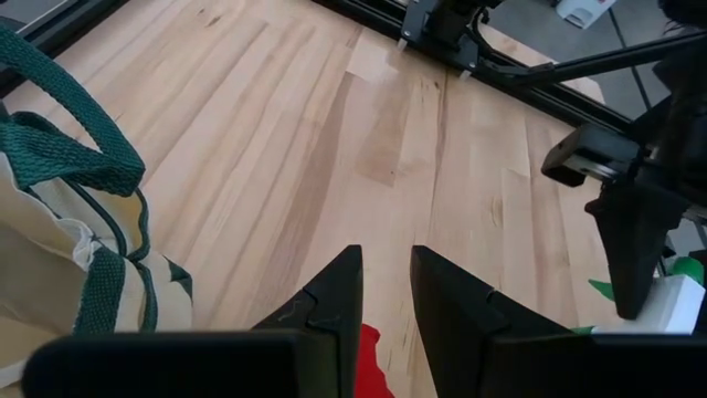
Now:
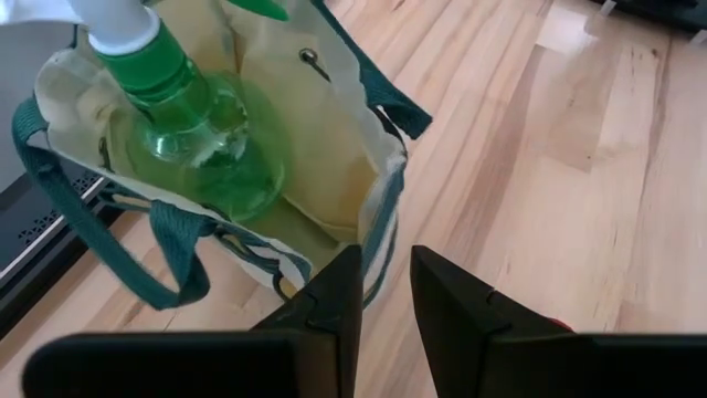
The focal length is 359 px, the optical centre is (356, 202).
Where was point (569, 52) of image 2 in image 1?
[374, 81]
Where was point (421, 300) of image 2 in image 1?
on the gripper
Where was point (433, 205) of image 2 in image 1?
[252, 227]
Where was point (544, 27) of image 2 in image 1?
[352, 56]
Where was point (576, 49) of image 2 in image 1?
[379, 78]
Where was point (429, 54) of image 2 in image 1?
[246, 74]
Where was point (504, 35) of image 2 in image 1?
[318, 61]
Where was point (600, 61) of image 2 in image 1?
[398, 89]
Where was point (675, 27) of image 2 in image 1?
[449, 65]
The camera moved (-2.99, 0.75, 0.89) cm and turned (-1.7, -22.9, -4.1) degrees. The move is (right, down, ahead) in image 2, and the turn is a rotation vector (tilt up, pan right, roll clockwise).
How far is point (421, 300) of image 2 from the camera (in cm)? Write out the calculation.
Match in image 1: it moves with the camera, so can't triangulate
Estimated depth: about 9.4 cm
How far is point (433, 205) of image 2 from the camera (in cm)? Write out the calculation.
Match in image 1: (252, 227)
Lens distortion: small
With the camera's turn undone = (252, 227) rotated by (1.7, 22.9, 4.1) degrees = (397, 213)
Shift in x = 397 - 433 = -36 px
Pixels from centre = 397 - 356 = 41 px
Depth = (focal length * move right - pixels from centre * move ahead) / shift = (359 * (-2.99) - 41 * 0.89) / (-36) = (-1073.41 - 36.49) / (-36) = -1109.9 / (-36) = 30.8 cm
